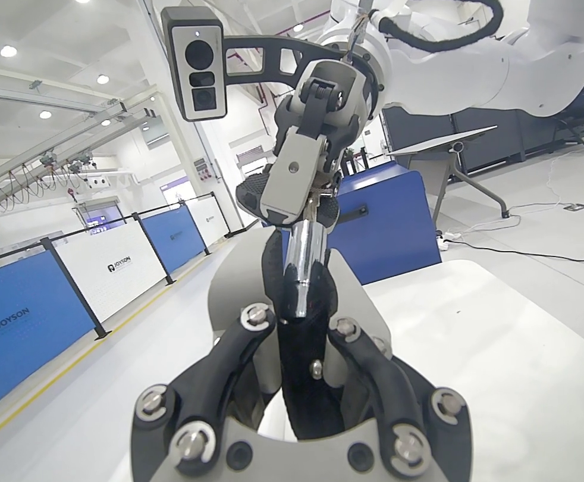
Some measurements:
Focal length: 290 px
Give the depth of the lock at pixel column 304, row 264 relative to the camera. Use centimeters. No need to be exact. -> The lock at pixel column 304, row 264 lies at roughly 12 centimeters from the camera.
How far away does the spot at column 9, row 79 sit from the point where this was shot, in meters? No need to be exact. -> The distance between the lens and the spot at column 9, row 79 is 4.27 meters.
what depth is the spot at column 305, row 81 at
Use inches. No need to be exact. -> Looking through the camera, the spot at column 305, row 81 is about 6 inches away.
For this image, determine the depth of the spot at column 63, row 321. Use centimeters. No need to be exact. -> From where the picture was taken, the spot at column 63, row 321 is about 283 centimeters away.
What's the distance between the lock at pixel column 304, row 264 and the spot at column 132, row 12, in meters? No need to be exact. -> Between the lock at pixel column 304, row 264 and the spot at column 132, row 12, the distance is 6.29 meters.
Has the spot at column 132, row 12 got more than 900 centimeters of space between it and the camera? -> no
